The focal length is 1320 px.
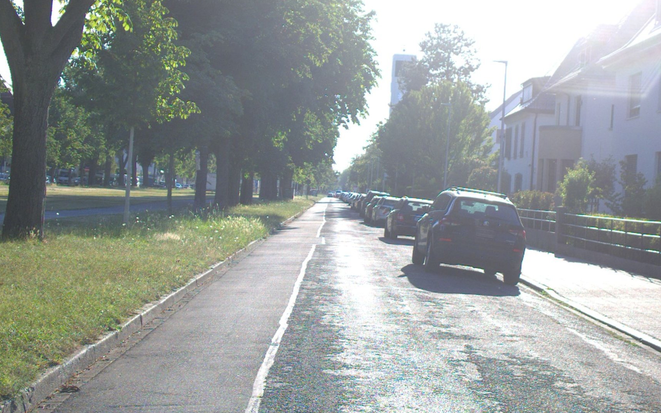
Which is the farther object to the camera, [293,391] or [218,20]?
[218,20]

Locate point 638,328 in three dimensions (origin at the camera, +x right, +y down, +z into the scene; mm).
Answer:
(4297, 1690, 18469)

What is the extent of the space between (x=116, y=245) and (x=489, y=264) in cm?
736

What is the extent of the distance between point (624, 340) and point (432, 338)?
370 centimetres

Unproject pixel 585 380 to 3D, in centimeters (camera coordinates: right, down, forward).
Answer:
(228, 155, 1187)

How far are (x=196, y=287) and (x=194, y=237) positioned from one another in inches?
426

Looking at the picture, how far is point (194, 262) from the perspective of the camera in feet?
79.1

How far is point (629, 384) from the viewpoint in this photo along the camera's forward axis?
11899mm

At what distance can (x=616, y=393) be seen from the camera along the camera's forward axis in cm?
1118

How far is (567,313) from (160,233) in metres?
12.7

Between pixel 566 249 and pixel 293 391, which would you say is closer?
pixel 293 391

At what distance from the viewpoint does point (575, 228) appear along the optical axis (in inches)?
1587

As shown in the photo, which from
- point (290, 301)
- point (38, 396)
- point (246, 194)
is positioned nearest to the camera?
point (38, 396)

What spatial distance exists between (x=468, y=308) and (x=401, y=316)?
214cm

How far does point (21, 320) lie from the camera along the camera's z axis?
40.9 ft

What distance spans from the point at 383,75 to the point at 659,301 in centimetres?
4978

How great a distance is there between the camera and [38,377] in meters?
9.74

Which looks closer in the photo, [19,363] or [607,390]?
[19,363]

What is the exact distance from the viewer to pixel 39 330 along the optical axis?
1186 cm

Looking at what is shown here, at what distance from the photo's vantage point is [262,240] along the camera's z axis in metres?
36.1

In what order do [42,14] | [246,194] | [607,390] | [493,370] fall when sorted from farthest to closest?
[246,194]
[42,14]
[493,370]
[607,390]

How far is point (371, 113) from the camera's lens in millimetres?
70193

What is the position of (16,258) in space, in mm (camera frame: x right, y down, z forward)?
(-4780, 786, 20134)
